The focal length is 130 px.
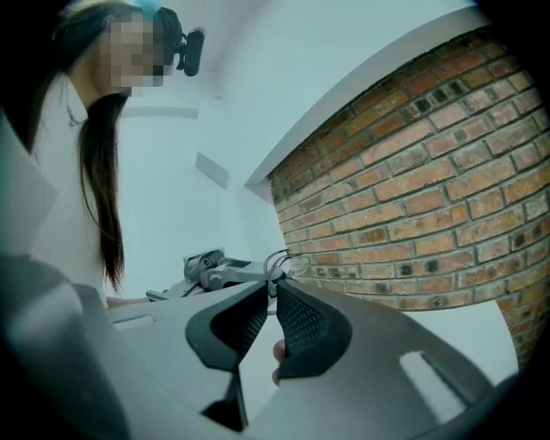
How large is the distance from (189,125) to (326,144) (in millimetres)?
891

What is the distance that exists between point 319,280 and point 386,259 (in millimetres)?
299

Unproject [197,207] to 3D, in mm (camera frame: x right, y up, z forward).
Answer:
(-401, 55, 601)

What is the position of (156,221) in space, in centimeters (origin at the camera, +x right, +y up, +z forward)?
(-59.1, -1.5, 51.1)

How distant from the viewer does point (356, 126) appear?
33.2 centimetres

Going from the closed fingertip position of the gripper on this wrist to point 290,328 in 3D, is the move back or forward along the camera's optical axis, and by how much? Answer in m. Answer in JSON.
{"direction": "back", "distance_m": 0.029}

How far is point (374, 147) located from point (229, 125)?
75.1 cm

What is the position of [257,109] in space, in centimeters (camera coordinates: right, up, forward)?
(-8.1, 47.0, 46.3)

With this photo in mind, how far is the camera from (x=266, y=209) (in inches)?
28.12

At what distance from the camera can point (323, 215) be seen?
1.592 ft

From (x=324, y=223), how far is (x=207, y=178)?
2.080 feet

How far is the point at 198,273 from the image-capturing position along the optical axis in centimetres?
16.3

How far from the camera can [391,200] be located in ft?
0.963

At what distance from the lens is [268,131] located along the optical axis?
0.434m

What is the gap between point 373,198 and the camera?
13.17 inches

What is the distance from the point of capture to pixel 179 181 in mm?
594

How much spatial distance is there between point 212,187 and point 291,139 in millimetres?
472

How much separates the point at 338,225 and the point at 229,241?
49.3 centimetres

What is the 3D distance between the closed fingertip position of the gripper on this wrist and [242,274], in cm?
6.9

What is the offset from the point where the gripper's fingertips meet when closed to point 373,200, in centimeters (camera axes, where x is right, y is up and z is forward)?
(29.9, 10.6, 22.8)

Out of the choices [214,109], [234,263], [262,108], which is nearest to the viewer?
[234,263]

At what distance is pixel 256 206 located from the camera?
69.8 centimetres

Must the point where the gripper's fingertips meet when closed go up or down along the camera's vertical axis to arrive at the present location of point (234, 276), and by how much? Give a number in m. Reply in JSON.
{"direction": "down", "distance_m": 0.024}

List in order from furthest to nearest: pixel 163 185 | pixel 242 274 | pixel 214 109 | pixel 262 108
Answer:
pixel 214 109
pixel 163 185
pixel 262 108
pixel 242 274

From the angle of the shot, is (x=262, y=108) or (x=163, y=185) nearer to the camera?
(x=262, y=108)

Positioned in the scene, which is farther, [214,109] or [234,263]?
[214,109]

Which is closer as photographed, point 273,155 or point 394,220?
point 394,220
